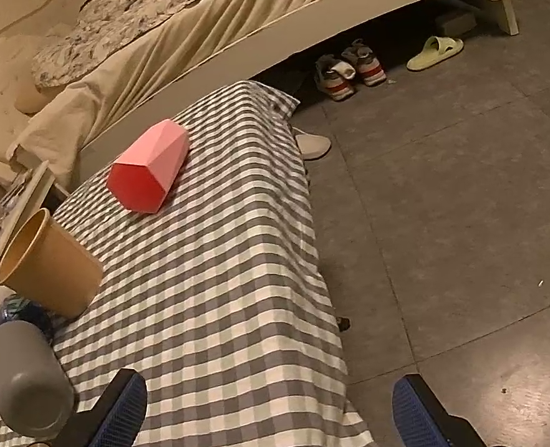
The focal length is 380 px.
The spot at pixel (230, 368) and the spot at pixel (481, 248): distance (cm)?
67.5cm.
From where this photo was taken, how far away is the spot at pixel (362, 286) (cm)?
80.8cm.
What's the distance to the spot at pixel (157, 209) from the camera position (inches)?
14.8in.
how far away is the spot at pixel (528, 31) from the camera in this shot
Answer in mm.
1104mm.
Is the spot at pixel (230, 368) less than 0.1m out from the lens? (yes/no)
No.
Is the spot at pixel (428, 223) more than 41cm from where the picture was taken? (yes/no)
Yes.
